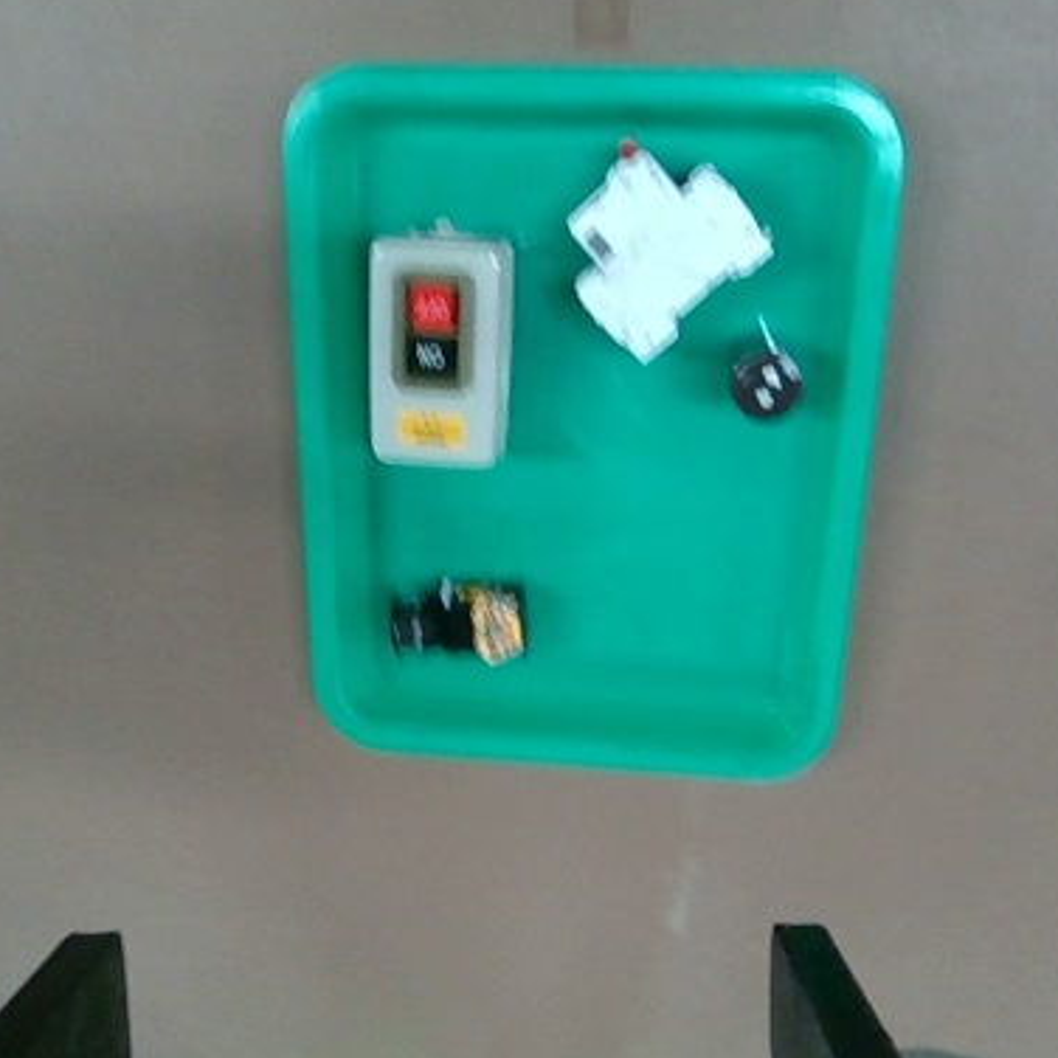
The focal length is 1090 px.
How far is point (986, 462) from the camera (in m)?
0.507
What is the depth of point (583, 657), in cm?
56.9
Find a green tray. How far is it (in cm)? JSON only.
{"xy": [673, 530], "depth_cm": 53.8}
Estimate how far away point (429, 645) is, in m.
0.548
